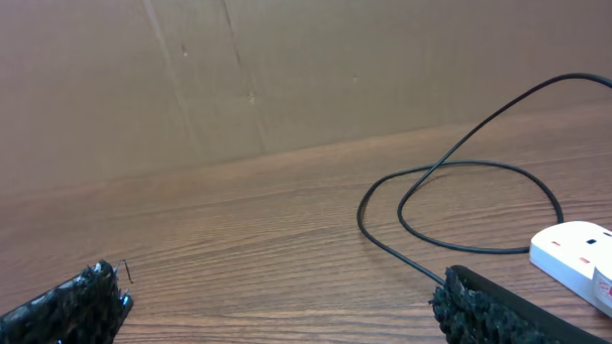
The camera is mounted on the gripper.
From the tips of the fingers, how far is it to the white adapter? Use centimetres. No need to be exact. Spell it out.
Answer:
Thirty centimetres.
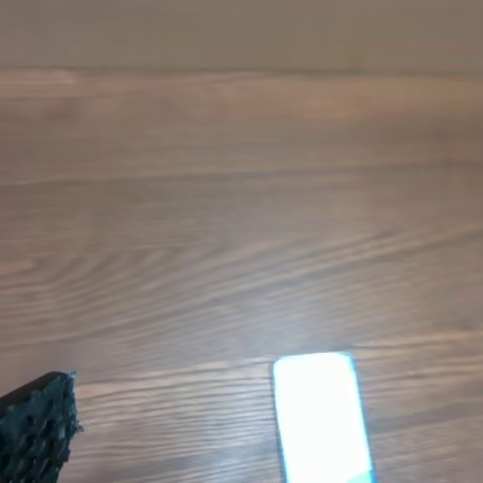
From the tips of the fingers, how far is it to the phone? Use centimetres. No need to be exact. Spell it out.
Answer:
Thirty-two centimetres.
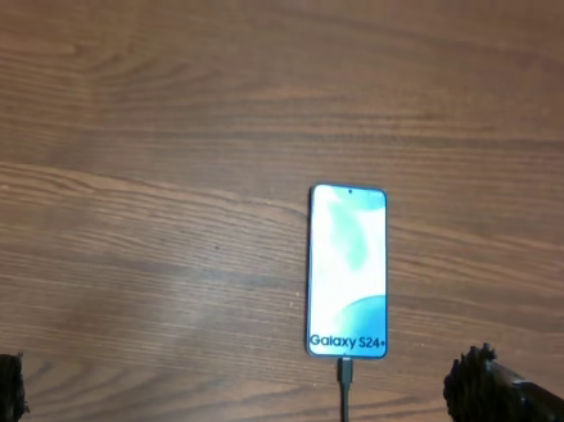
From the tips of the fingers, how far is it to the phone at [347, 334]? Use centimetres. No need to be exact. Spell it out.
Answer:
Thirty centimetres.
